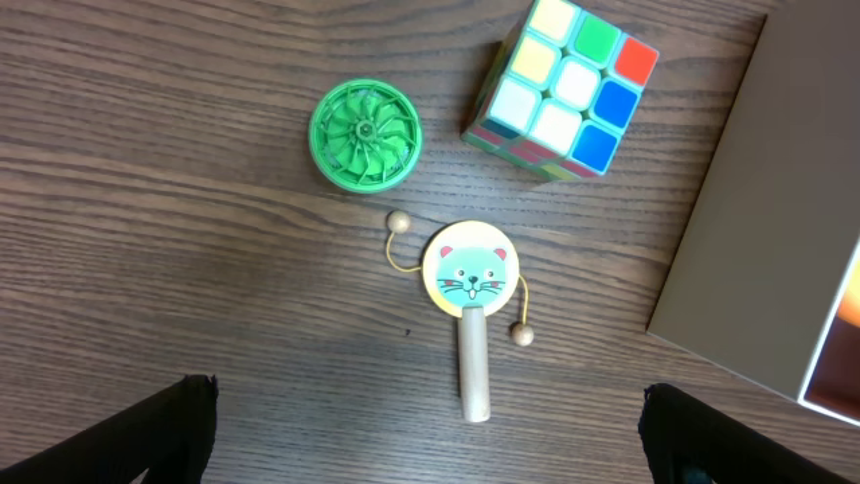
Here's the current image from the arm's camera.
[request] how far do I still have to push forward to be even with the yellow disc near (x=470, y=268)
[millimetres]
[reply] 124 millimetres
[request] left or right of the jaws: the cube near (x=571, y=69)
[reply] right
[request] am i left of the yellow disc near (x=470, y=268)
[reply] yes
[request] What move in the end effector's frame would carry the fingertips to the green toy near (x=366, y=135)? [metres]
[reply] 0.029 metres to the left; 0.029 metres up; 0.127 metres forward
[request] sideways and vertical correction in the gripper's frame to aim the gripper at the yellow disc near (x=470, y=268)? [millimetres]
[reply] 20 millimetres to the right; 37 millimetres down
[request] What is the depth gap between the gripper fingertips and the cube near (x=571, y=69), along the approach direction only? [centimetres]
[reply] 11.5 centimetres
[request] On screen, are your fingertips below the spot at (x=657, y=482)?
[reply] no
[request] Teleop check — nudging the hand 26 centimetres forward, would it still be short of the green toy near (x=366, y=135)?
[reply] no
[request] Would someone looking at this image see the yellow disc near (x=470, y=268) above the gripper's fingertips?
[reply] yes
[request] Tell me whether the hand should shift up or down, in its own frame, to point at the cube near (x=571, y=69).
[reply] up
